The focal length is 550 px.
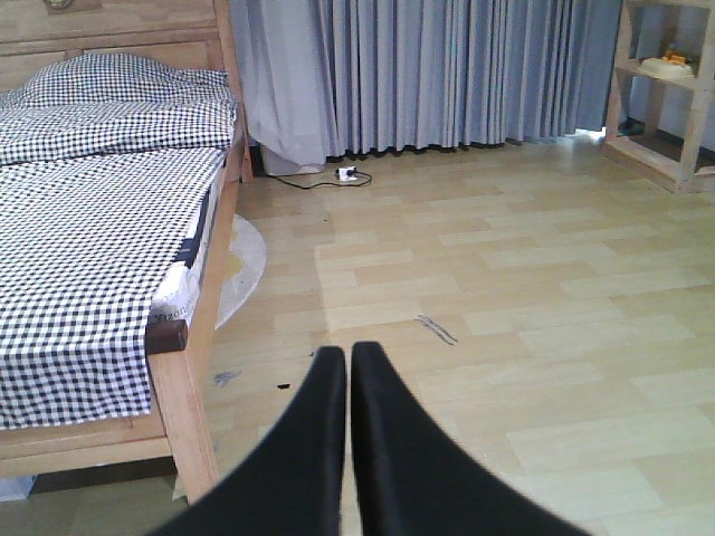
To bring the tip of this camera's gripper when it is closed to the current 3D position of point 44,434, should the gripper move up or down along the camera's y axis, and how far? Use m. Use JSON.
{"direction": "down", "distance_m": 0.334}

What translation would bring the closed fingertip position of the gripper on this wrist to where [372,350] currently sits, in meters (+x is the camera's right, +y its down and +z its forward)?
(0.005, -0.008, -0.006)

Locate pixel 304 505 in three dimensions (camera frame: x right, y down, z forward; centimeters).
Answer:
(-0.5, 3.0, 6.4)

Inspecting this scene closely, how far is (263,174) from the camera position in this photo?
122.09 inches

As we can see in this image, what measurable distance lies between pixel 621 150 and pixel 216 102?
2092 millimetres

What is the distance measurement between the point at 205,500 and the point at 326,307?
181.5 cm

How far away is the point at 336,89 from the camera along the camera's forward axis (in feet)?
10.03

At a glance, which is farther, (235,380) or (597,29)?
(597,29)

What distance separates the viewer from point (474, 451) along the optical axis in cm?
129.9

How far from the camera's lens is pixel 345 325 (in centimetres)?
176.8

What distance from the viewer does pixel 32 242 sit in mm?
1271

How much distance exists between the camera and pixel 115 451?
110.8 cm

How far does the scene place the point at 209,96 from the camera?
8.202ft

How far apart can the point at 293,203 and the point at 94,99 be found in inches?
38.42

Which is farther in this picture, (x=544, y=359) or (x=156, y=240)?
(x=544, y=359)

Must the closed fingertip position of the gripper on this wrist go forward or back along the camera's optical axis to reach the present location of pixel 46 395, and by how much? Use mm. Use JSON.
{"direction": "forward", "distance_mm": 890}

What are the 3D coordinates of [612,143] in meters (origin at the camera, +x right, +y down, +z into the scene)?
(1.450, -0.551, 3.037)

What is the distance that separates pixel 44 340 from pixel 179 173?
0.79 meters

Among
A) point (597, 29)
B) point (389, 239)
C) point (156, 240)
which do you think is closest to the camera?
point (156, 240)

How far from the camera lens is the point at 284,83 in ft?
9.43

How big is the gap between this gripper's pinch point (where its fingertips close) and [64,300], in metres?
1.06

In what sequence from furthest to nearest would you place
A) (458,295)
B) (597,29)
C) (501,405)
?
(597,29), (458,295), (501,405)

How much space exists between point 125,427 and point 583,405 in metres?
1.08

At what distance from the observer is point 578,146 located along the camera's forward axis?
3.24m

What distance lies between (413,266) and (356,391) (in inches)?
78.96

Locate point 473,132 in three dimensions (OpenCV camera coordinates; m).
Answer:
(0.750, -0.661, 3.264)

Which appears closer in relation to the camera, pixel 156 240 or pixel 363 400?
pixel 363 400
